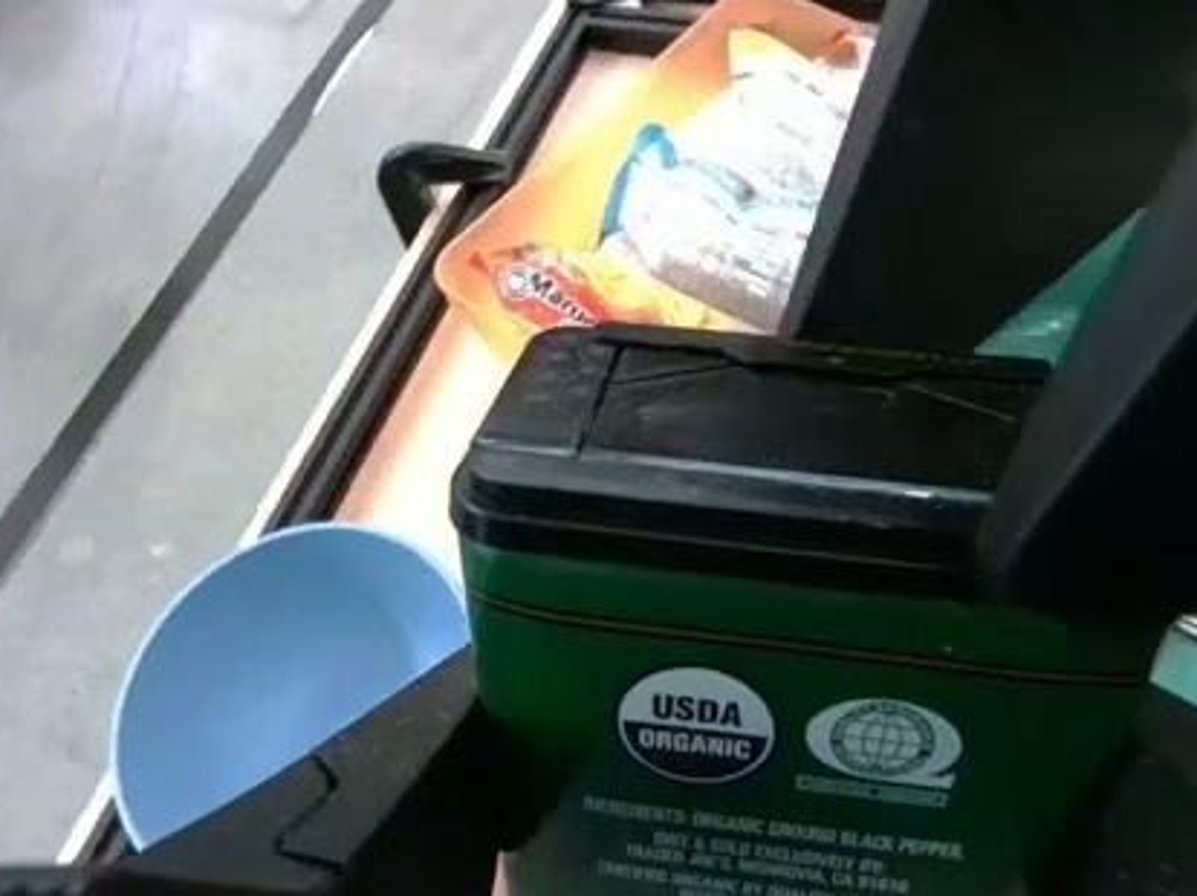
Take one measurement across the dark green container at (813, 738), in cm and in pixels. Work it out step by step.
Physical size ≈ 5.2 cm
Opposite edges: (481, 672), (1146, 672)
Size in the image = 1146 - 481 = 665 px
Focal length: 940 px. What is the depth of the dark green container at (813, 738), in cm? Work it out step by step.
Depth = focal length * physical size / size in the image = 940 * 5.2 / 665 = 7.4 cm
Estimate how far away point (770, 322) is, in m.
0.413
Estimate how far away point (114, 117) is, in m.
2.106
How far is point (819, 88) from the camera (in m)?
0.453
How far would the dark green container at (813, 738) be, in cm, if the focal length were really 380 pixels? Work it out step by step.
Depth = focal length * physical size / size in the image = 380 * 5.2 / 665 = 3.0 cm
